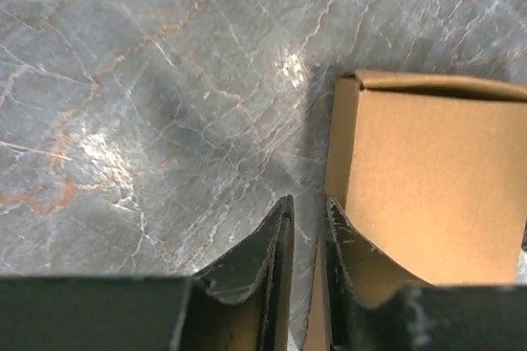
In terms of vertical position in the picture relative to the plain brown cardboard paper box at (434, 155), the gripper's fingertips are further down.
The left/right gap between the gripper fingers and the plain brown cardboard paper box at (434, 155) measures 47mm to the right.
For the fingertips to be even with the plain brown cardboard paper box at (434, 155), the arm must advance 14mm.
